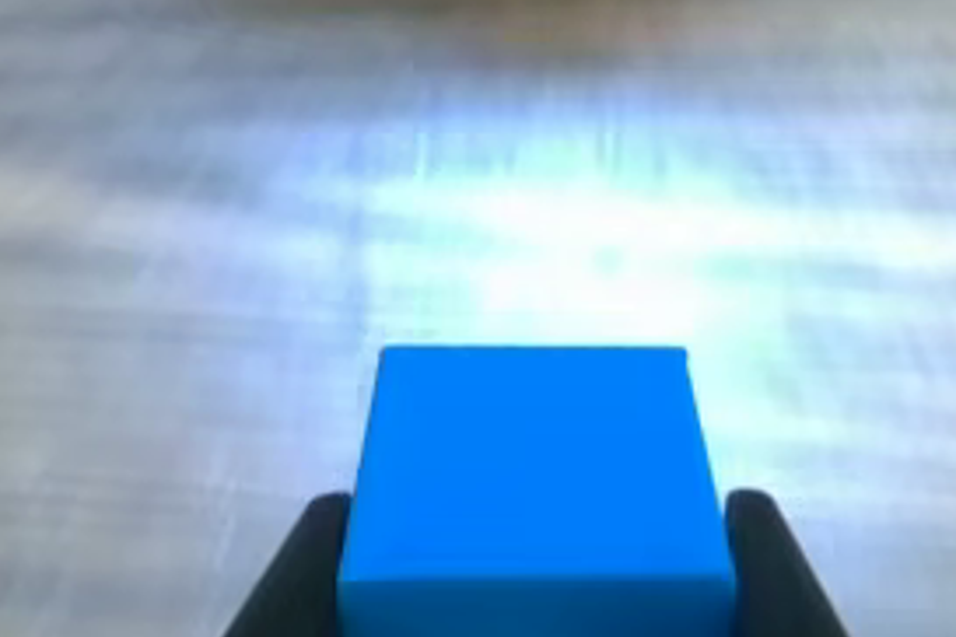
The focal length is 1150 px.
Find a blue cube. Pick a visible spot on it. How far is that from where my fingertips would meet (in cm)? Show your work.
Where the fingertips would meet: at (523, 567), depth ≈ 9.9 cm
Blue cube: at (537, 572), depth ≈ 7.6 cm
Forward = object depth − fingertip depth = 7.6 − 9.9 = -2.3 cm
Right of the fingertips ≈ 0.1 cm
Down from the fingertips ≈ -0.7 cm
Total distance = √(forward² + right² + down²) = √((-2.3)² + 0.1² + (-0.7)²) = 2.4 cm
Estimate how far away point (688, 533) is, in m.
0.080
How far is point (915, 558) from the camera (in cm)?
18.5
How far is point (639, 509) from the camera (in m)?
0.082
